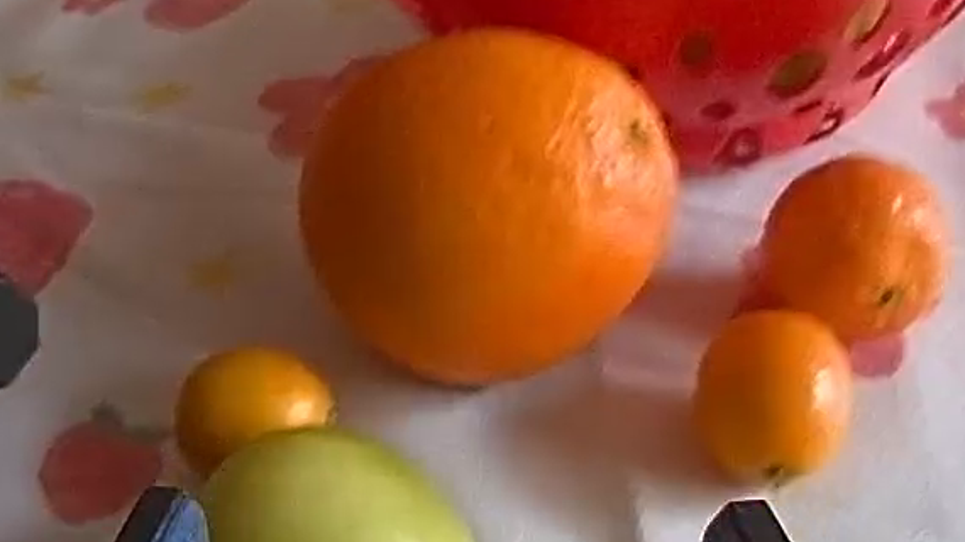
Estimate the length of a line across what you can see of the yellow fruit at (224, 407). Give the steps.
Real span: about 3.4 cm
Edge pixels: (175, 428), (313, 371)
Span in pixels = sqrt((313 - 175)^2 + (428 - 371)^2) = 149 px
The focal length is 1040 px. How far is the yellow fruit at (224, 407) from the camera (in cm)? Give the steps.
Depth = focal length * real span / span in pixels = 1040 * 3.4 / 149 = 23.7 cm
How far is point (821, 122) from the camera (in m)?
0.290
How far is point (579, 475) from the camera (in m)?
0.230
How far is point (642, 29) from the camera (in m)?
0.229
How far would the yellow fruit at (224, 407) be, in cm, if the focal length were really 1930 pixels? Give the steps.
Depth = focal length * real span / span in pixels = 1930 * 3.4 / 149 = 44.0 cm
